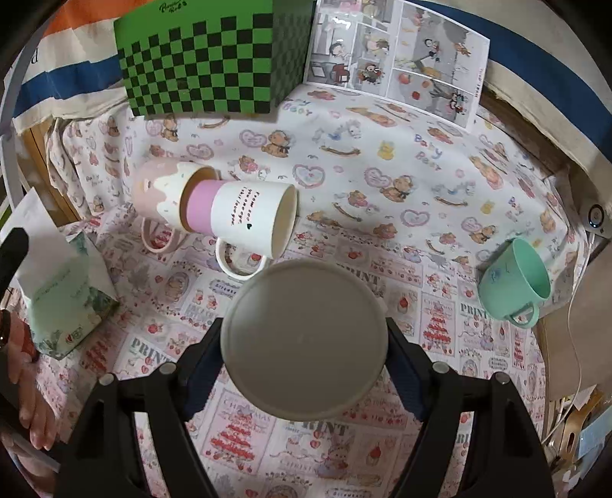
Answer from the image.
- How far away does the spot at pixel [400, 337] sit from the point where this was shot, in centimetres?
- Estimated at 9cm.
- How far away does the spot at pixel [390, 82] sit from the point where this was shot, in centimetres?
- Roughly 21cm.
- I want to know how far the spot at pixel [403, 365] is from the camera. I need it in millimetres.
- About 77mm.
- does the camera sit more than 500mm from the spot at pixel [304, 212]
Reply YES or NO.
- NO.
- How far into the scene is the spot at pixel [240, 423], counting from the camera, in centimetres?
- Roughly 16cm from the viewpoint.
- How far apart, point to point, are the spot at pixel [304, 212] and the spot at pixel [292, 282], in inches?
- Roughly 8in in a straight line.
